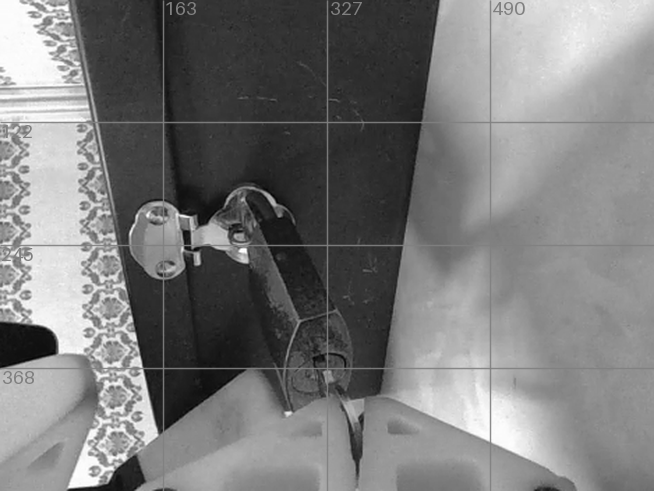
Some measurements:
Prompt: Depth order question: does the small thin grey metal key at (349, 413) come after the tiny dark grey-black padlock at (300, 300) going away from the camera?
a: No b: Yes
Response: a

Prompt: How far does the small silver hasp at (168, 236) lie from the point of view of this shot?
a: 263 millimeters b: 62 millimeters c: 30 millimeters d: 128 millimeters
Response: d

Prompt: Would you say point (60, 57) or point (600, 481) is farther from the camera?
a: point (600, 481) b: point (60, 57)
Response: b

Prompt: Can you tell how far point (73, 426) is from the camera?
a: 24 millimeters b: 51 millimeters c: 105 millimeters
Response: c

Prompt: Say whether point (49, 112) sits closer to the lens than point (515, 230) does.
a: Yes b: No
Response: b

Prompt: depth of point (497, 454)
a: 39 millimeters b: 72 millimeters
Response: b

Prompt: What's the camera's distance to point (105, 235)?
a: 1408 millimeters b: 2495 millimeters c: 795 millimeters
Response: c

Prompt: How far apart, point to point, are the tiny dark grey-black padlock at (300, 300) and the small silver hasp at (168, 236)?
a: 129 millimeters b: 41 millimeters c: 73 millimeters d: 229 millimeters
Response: b

